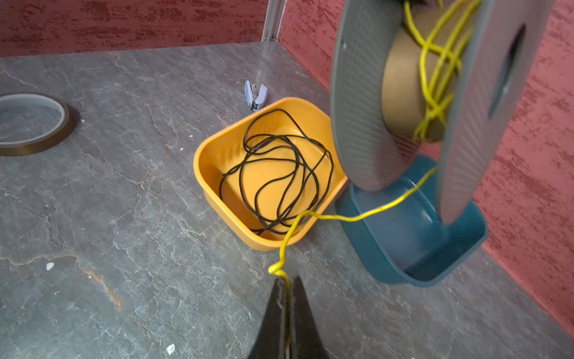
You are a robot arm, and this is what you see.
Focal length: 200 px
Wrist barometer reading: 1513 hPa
**Question:** Check which of the small grey-blue clip seen at (x=255, y=96) and the blue tray seen at (x=403, y=258) is farther from the camera.
**Answer:** The small grey-blue clip.

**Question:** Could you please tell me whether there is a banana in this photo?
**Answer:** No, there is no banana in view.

**Question:** Give me the range from the camera to the yellow tray seen at (x=236, y=223).
**Answer:** ~213 millimetres.

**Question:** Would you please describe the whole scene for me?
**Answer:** A dark gripper reaches in from the bottom over a grey, stone-like surface with reddish walls behind it, and a yellow strand runs from the gripper to a large grey spool at the upper right. A yellow-orange bin holding a loose tangle of black cord sits near the middle, with a blue bin to its right. A roll of tape lies on the left and a small grey-blue clip is behind the yellow-orange bin.

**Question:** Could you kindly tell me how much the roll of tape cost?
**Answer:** I'm afraid I can't tell the price of the tape from a photo.

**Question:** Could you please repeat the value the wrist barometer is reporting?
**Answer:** It reads 1513 hPa.

